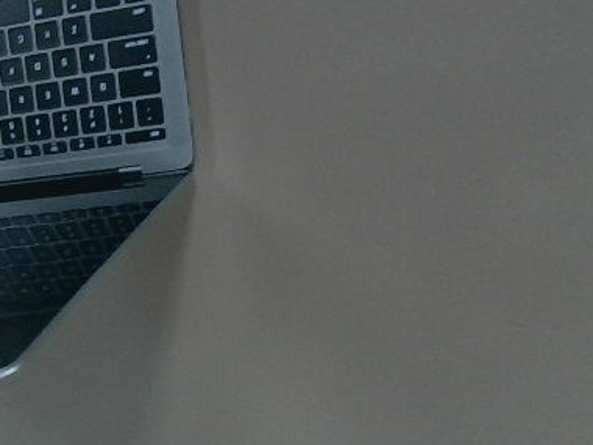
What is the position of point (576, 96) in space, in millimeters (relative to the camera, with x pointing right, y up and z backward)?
(145, 66, -381)

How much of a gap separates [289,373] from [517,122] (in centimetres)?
19.1

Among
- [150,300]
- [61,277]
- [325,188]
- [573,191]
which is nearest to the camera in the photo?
[61,277]

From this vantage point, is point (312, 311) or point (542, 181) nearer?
point (542, 181)

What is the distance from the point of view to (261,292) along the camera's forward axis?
42.9 cm

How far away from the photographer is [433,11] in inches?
15.47

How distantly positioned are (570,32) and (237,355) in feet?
0.85

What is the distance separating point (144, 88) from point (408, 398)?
237mm

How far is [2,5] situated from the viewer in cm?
44.2

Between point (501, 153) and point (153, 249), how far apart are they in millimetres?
211

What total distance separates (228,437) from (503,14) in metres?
0.29

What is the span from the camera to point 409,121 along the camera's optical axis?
401mm

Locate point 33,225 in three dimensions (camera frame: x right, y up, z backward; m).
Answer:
(-0.143, -0.002, -0.386)

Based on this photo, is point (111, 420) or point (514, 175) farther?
point (111, 420)

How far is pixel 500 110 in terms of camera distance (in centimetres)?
39.0

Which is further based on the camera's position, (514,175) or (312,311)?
(312,311)

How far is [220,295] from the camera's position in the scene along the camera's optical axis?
1.427ft

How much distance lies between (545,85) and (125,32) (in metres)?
0.24

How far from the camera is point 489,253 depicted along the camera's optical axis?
39.8 cm

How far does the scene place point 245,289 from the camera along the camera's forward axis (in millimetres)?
431

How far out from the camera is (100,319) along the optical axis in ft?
1.49

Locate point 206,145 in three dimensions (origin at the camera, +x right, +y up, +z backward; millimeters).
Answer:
(-54, 46, -429)

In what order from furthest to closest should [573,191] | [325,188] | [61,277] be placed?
1. [325,188]
2. [573,191]
3. [61,277]
